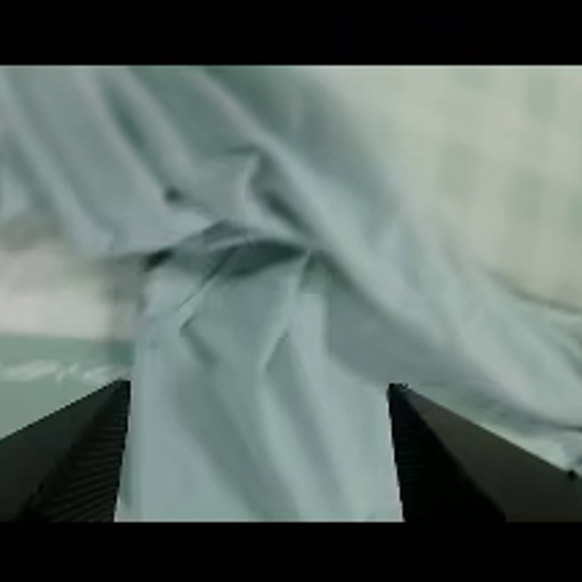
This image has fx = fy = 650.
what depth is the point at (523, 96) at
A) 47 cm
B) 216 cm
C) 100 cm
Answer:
A
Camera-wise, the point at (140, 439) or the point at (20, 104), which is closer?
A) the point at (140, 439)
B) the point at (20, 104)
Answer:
B
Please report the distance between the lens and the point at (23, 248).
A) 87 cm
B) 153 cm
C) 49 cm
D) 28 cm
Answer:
D
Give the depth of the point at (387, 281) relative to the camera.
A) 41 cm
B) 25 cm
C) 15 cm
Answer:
A
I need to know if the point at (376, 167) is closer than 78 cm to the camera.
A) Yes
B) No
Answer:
A
